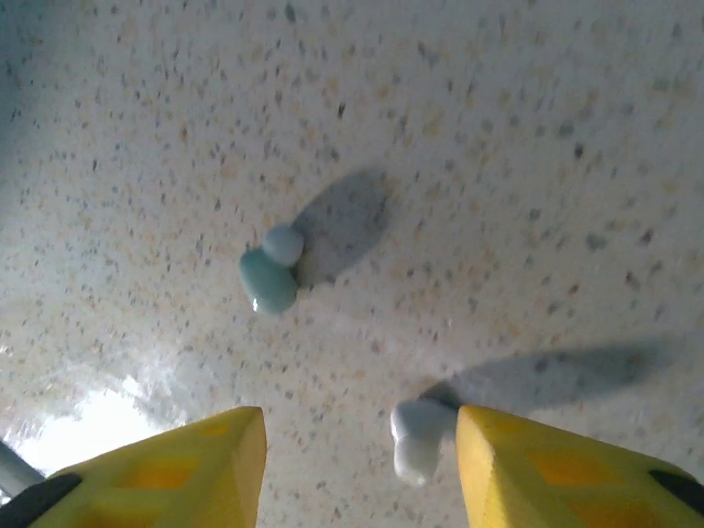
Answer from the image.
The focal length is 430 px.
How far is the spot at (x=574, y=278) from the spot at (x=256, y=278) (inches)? That's roughly 3.3 in.
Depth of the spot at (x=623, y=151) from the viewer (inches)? The depth is 3.6 in.
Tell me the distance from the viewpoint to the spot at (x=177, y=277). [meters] Approximately 0.157 m.
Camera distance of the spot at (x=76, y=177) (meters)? Depth: 0.167 m.
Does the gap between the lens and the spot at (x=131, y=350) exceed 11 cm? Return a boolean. true
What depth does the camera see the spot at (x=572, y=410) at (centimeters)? The spot at (x=572, y=410) sits about 11.0 cm away.
